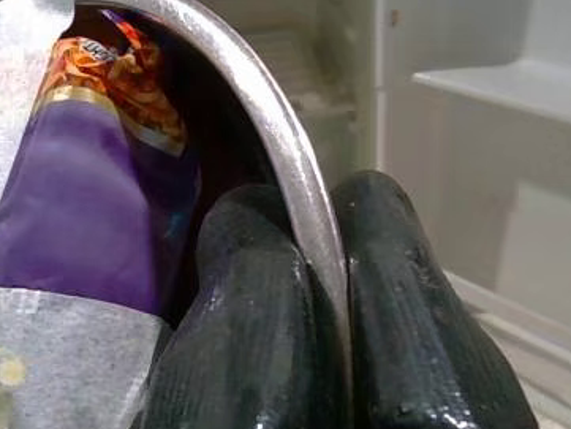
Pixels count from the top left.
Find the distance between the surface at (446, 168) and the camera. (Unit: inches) roughly 25.8in
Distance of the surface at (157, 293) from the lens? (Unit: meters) roughly 0.106m
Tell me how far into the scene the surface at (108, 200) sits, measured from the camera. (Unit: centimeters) roughly 10.7cm
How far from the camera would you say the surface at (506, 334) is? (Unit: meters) roughly 0.734m
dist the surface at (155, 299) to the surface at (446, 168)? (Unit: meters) roughly 0.583m
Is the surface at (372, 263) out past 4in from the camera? no
